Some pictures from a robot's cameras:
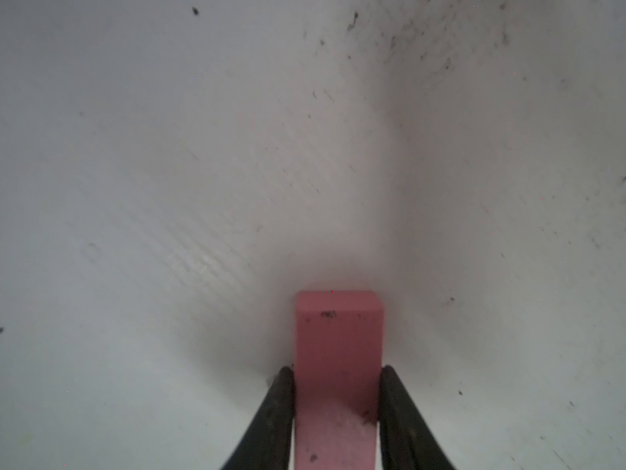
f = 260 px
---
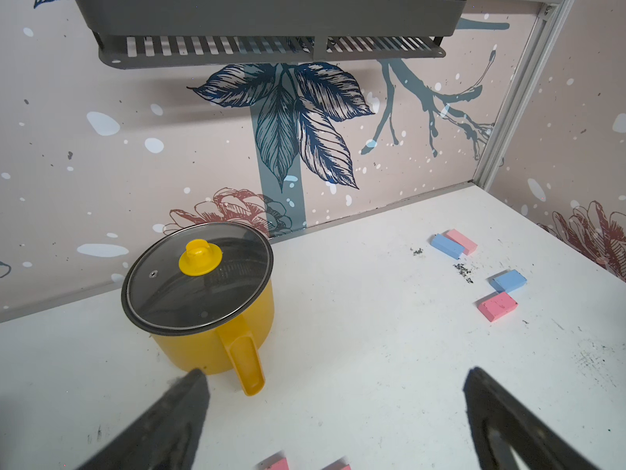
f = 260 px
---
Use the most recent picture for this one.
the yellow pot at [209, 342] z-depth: 0.305 m.
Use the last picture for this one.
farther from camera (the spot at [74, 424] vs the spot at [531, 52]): The spot at [531, 52].
